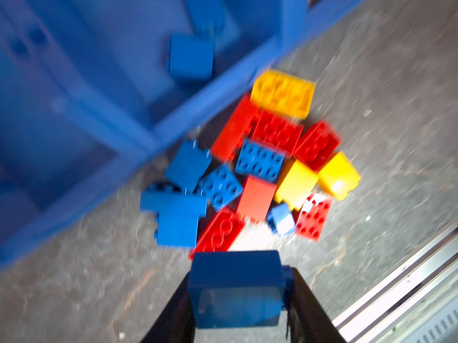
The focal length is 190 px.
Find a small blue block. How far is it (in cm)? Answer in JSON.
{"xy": [280, 220], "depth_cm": 20.4}
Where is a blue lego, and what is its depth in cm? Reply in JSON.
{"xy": [185, 172], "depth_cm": 18.9}
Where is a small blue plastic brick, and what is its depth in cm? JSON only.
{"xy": [259, 161], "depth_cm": 20.8}
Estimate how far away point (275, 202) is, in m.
0.209
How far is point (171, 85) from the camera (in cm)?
20.6
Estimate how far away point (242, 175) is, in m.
0.213
